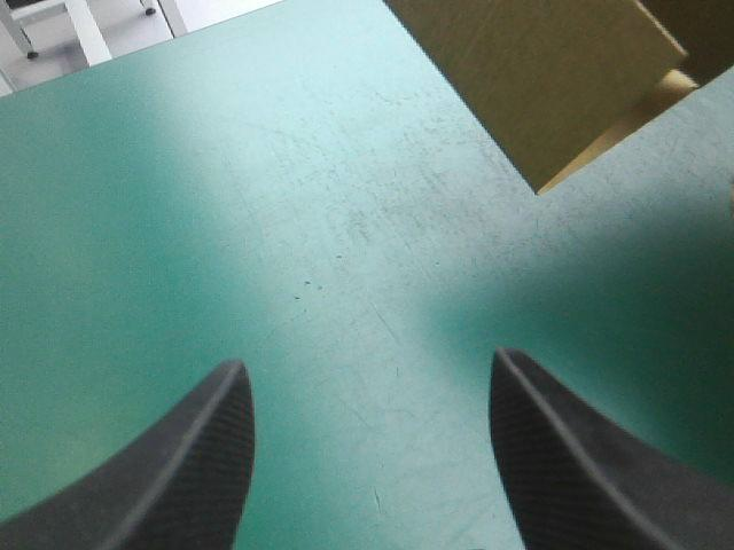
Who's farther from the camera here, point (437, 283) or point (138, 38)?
point (138, 38)

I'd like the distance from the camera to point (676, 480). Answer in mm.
70

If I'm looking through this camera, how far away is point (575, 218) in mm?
394

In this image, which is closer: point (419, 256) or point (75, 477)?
point (75, 477)

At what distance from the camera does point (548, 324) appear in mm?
341

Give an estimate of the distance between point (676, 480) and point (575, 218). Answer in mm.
345

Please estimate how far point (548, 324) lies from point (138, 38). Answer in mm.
2615

